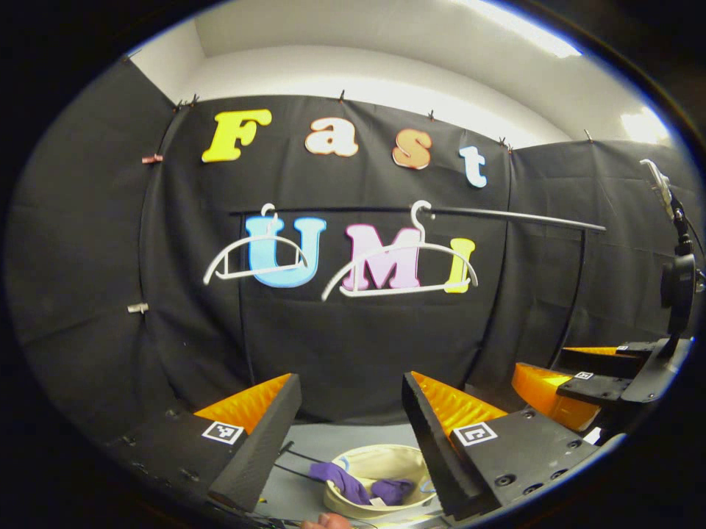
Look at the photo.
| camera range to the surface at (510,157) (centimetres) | 107.4 |
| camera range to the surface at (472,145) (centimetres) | 103.1 |
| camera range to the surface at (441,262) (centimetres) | 104.1 |
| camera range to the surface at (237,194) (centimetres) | 83.3 |
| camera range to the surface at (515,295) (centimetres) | 105.1 |
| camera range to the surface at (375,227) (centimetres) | 94.8 |
